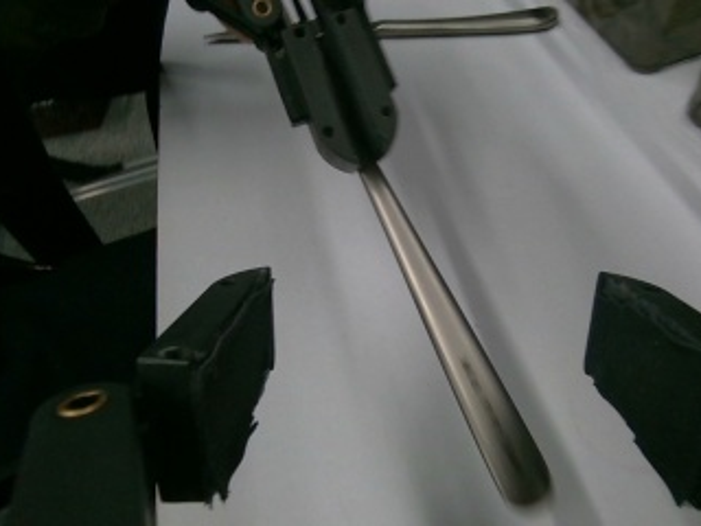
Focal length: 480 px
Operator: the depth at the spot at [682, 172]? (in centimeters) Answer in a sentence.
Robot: The depth of the spot at [682, 172] is 20.1 cm.
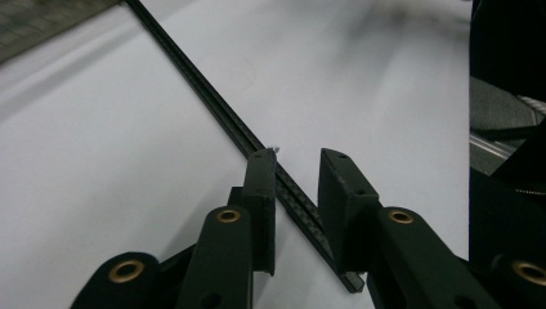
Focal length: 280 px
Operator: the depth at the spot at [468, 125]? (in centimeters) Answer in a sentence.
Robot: The depth of the spot at [468, 125] is 20.4 cm.
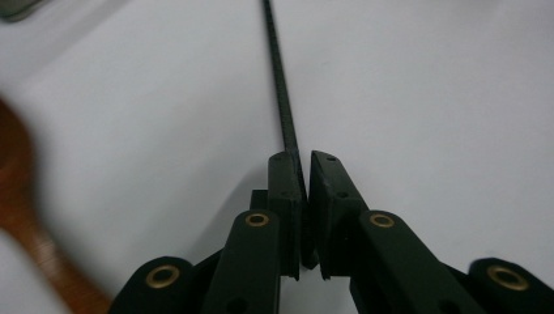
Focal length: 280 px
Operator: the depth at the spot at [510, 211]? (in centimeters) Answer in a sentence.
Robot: The depth of the spot at [510, 211] is 11.8 cm.
